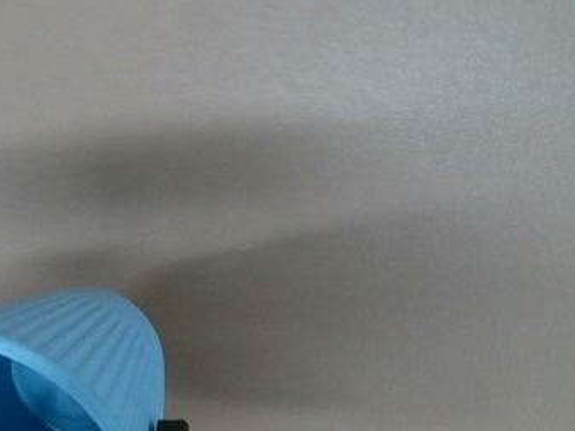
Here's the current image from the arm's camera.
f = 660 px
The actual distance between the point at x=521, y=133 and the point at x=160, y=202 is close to 13.6 cm.
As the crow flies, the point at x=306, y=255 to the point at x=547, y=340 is 9.5 cm.
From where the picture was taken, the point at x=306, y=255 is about 25.6 cm away.
